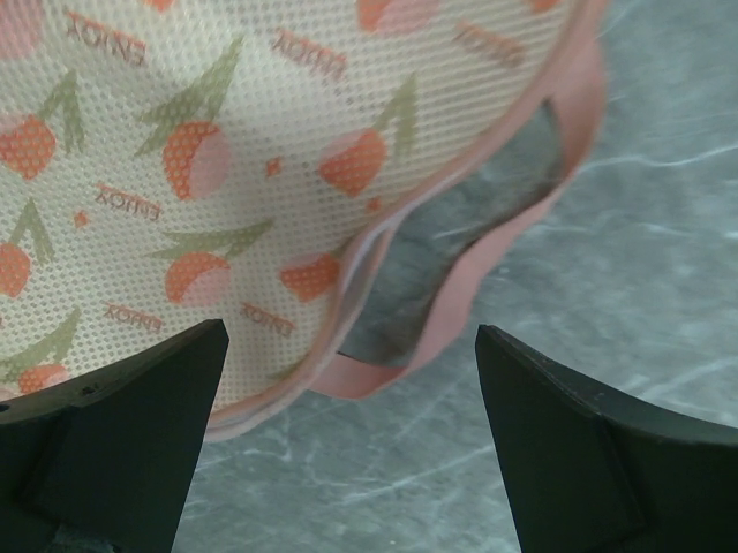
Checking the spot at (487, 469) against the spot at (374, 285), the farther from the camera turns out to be the spot at (487, 469).
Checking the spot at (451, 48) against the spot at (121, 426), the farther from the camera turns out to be the spot at (451, 48).
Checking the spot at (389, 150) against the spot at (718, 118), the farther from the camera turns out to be the spot at (718, 118).
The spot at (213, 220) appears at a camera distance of 15.8 cm.
